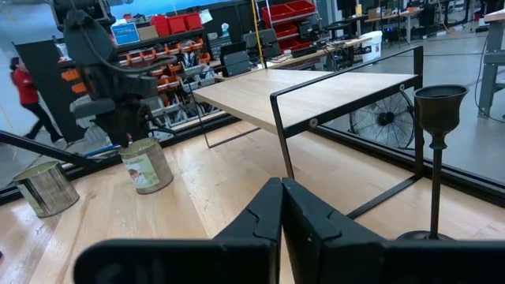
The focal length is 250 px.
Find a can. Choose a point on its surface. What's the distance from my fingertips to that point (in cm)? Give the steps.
Where the fingertips would meet: at (279, 186), depth ~ 10.9 cm
Can: at (50, 193), depth ~ 50.2 cm
Ahead = object depth - fingertip depth = 50.2 - 10.9 = 39.3 cm
Right of the fingertips ~ -41.9 cm
Down from the fingertips ~ 8.2 cm
Total distance = sqrt(ahead**2 + right**2 + down**2) = sqrt(39.3**2 + (-41.9)**2 + 8.2**2) = 58.0 cm
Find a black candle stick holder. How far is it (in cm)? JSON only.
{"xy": [439, 99], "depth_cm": 17.3}
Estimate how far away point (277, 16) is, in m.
5.24
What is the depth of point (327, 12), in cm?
506.8
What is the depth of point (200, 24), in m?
2.34
